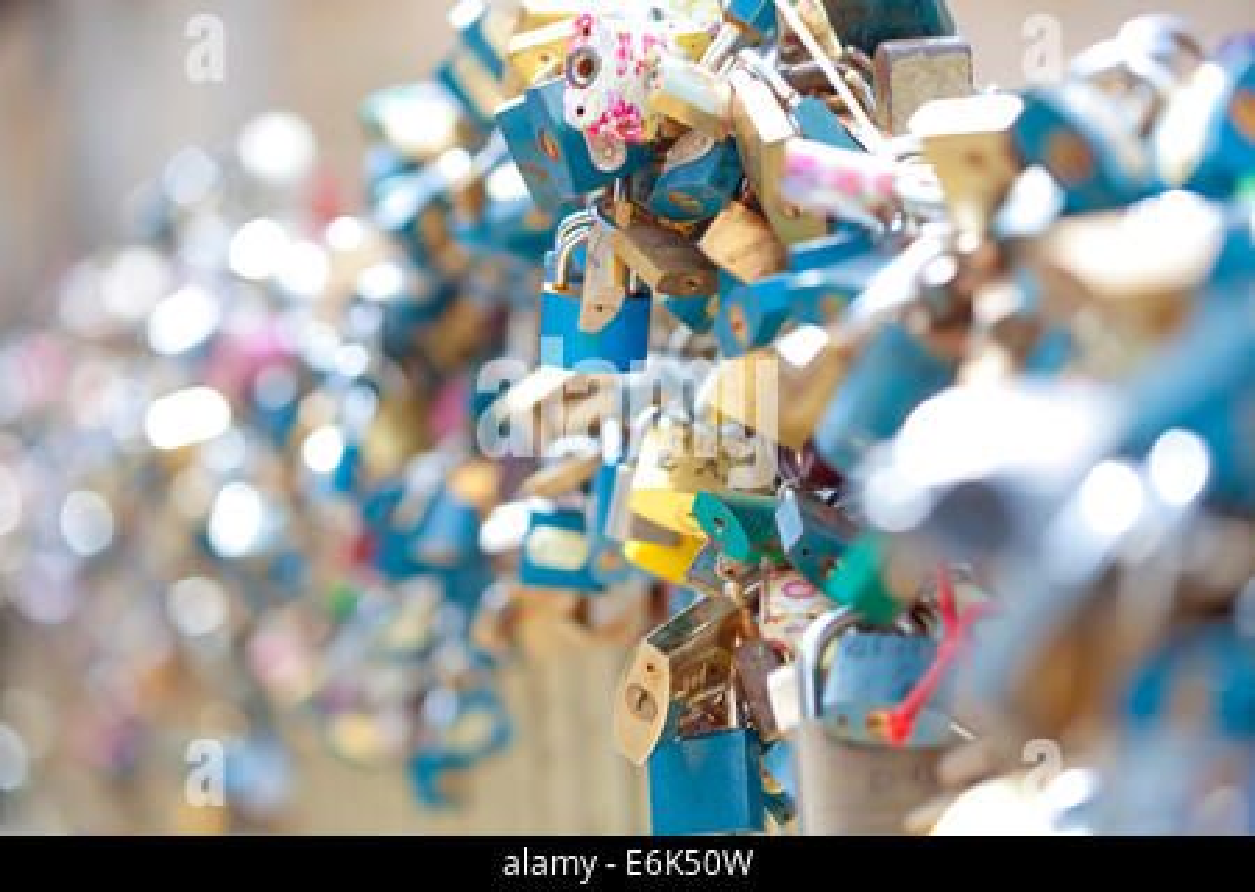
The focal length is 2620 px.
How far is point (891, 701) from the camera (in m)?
0.708
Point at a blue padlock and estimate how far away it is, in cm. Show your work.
Location: (556, 149)
Endpoints: (503, 107), (609, 182)
Span in the image = √((609 - 503)² + (182 - 107)²) = 130 px
True span ≈ 4.3 cm
Depth = focal length × true span / span in the image = 2620 × 4.3 / 130 = 86.7 cm
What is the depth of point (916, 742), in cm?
70.7
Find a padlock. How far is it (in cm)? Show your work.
Location: (849, 765)
Endpoints: (804, 636), (879, 832)
Span in the image = √((879 - 804)² + (832 - 636)²) = 210 px
True span ≈ 5.7 cm
Depth = focal length × true span / span in the image = 2620 × 5.7 / 210 = 71.1 cm
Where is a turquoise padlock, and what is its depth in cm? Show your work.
Location: (879, 394)
Endpoints: (824, 458), (921, 344)
Span in the image = √((921 - 824)² + (458 - 344)²) = 150 px
True span ≈ 3.9 cm
Depth = focal length × true span / span in the image = 2620 × 3.9 / 150 = 68.1 cm
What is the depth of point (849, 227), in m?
0.761
